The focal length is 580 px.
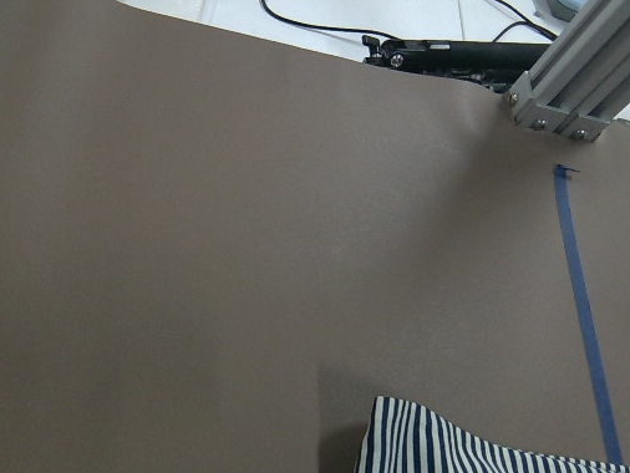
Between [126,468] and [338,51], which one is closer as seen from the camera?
[126,468]

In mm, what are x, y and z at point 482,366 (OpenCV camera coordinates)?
(91, 71, 319)

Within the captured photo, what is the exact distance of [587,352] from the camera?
0.341 m

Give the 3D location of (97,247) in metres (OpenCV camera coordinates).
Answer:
(-0.110, 0.005, 0.289)

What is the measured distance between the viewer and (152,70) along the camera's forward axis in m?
0.354

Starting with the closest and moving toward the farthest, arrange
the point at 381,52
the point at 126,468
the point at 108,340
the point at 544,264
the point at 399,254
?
the point at 126,468
the point at 108,340
the point at 399,254
the point at 544,264
the point at 381,52

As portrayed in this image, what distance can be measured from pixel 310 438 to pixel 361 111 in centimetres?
21.4

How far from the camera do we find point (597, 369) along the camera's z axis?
1.107 feet

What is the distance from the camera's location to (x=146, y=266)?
29.1 cm

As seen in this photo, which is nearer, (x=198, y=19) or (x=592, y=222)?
(x=592, y=222)

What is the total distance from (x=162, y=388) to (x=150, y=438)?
23 millimetres

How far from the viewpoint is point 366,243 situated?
0.337m

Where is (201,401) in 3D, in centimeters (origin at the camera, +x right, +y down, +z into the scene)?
(-5.3, 7.7, 26.7)

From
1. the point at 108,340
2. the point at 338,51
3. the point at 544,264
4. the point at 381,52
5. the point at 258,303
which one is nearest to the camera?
the point at 108,340

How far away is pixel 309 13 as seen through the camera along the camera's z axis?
57.9 cm

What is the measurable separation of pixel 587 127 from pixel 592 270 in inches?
4.29

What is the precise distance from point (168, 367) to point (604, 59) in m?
0.316

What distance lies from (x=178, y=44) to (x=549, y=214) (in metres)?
0.266

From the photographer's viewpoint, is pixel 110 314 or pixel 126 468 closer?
pixel 126 468

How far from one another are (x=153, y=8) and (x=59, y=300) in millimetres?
343

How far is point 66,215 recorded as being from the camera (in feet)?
0.959

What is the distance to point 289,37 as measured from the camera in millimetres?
554

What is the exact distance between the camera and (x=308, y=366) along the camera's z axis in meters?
0.291
